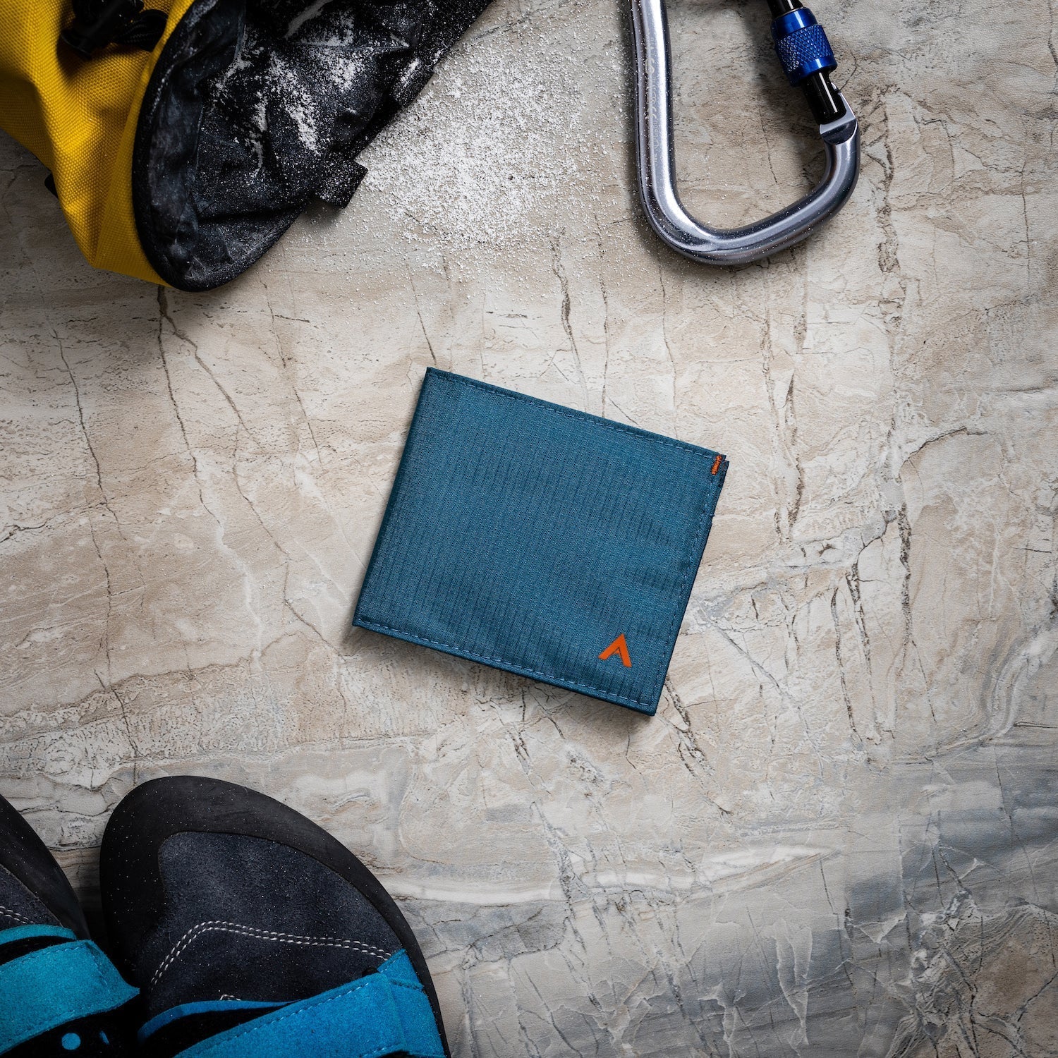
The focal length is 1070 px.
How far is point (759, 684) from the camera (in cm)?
39.2
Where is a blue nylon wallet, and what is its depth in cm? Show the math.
Location: (539, 539)
Endpoints: (391, 495), (689, 587)
Apparent size = √((689 − 391)² + (587 − 495)²) = 312 px
Physical size ≈ 11.0 cm
Depth = focal length × physical size ÷ apparent size = 1070 × 11.0 ÷ 312 = 37.7 cm
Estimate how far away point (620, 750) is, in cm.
39.0
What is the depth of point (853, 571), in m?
0.392
